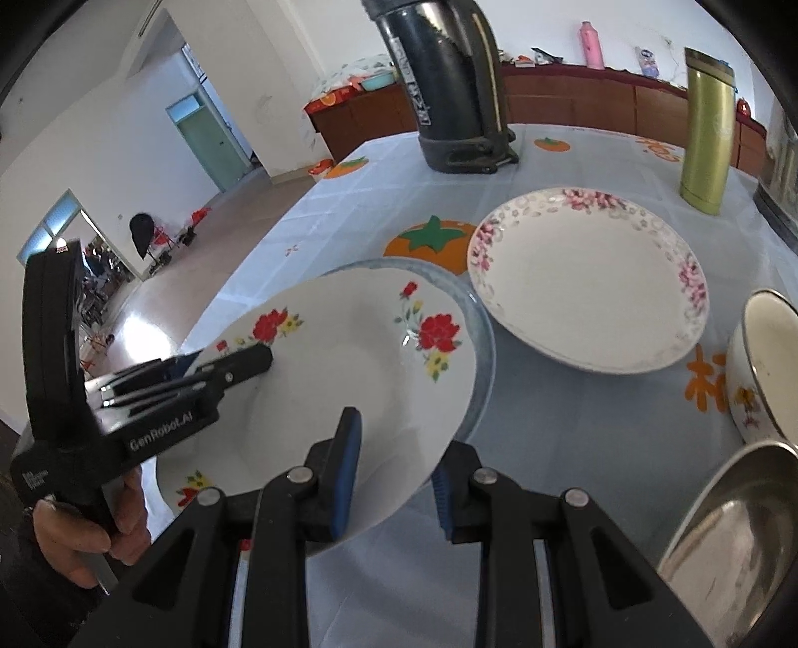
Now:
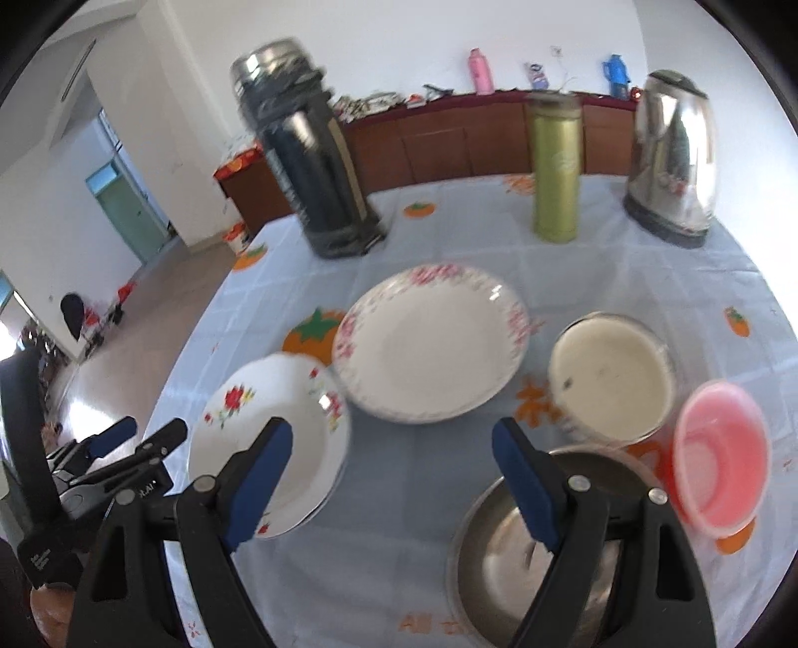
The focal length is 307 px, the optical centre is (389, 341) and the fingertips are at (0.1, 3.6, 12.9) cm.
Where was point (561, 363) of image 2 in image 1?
[749, 338]
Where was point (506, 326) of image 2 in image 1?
[677, 278]
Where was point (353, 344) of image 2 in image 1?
[490, 256]
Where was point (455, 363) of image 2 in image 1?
[621, 307]
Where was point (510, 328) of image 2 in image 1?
[682, 281]
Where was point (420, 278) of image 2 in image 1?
[574, 201]
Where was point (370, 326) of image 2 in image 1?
[512, 240]
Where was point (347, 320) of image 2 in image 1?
[485, 226]
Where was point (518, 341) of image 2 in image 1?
[695, 298]
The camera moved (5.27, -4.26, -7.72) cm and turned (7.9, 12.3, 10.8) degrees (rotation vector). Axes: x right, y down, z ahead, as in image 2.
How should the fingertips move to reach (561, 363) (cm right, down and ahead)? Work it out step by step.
Same point in image 1: (749, 338)
Lens distortion: too large to triangulate
Depth by eye ≈ 19.8 cm
Right of the camera ≈ 12.6 cm
Down from the camera ≈ 1.6 cm
From the fingertips = (right, down, depth) - fingertips = (12.6, 1.6, 19.8) - (0.1, 3.6, 12.9) = (12.5, -2.0, 6.9) cm
Would the fingertips close on that exact spot? no
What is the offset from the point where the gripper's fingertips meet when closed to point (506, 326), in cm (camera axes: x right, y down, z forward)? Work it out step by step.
Same point in image 1: (677, 278)
Lens distortion: too large to triangulate
Depth by eye ≈ 26.8 cm
Right of the camera ≈ 10.8 cm
Down from the camera ≈ -1.4 cm
From the fingertips = (right, down, depth) - fingertips = (10.8, -1.4, 26.8) - (0.1, 3.6, 12.9) = (10.7, -5.0, 13.9) cm
Would the fingertips close on that exact spot? no
